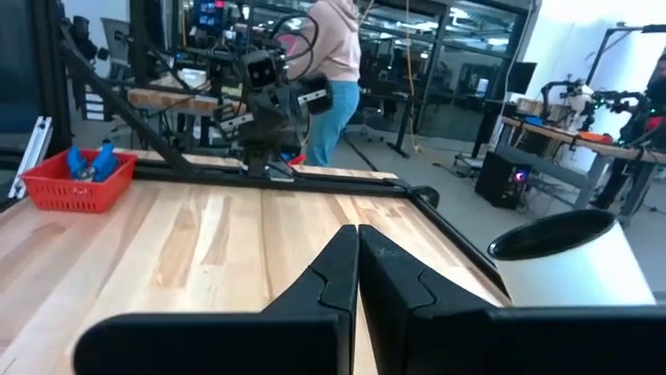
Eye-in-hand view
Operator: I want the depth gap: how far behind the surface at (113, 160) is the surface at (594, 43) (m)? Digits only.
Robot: 3.55
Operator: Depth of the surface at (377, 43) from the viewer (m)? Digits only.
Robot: 4.72
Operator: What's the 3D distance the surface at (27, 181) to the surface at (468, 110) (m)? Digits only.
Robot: 5.37
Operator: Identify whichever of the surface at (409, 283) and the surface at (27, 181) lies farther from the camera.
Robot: surface at (27, 181)
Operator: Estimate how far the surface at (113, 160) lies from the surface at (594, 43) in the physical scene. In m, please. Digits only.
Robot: 5.38
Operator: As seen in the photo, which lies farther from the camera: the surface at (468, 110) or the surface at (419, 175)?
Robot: surface at (468, 110)
